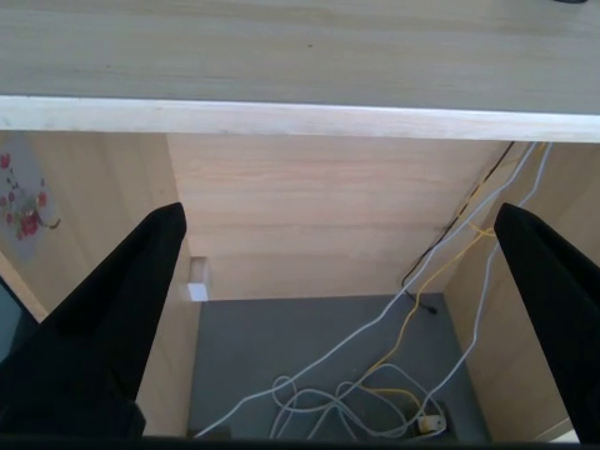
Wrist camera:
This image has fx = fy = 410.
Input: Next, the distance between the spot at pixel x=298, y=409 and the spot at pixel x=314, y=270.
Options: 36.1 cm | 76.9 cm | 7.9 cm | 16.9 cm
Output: 36.1 cm
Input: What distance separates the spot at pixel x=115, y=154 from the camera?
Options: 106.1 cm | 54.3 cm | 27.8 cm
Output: 54.3 cm
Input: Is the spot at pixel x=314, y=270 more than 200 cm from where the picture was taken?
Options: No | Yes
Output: No
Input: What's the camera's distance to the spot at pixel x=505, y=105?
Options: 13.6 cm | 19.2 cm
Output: 19.2 cm
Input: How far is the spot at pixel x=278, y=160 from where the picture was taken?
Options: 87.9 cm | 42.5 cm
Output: 87.9 cm
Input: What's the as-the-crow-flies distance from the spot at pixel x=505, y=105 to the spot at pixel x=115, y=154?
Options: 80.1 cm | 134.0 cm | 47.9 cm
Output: 47.9 cm
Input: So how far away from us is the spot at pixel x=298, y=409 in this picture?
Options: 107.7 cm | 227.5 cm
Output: 107.7 cm
